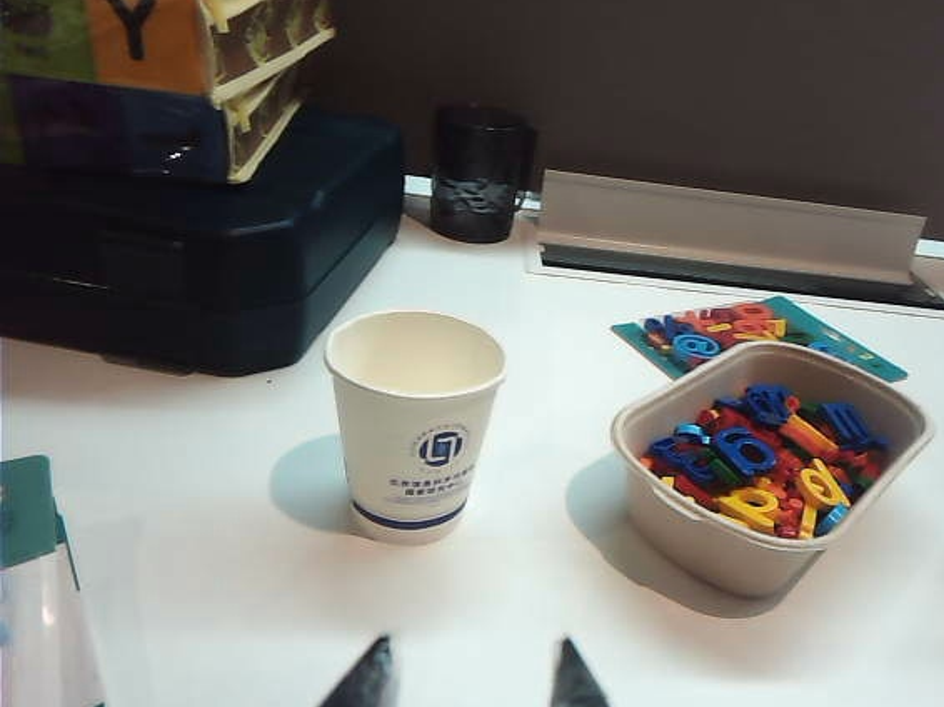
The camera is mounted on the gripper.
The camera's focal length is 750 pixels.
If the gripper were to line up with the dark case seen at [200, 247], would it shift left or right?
Left

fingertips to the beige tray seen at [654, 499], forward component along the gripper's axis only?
19.6 centimeters

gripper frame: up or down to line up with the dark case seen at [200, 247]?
Down

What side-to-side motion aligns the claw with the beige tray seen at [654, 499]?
Right 5.4 centimeters

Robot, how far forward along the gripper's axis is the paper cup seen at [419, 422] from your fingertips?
18.1 centimeters

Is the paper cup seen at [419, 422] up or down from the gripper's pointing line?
Down

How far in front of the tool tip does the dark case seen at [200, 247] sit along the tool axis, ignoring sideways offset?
30.1 centimeters

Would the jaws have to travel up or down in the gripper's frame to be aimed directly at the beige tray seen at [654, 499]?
Down

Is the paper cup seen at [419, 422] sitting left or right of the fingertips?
Left

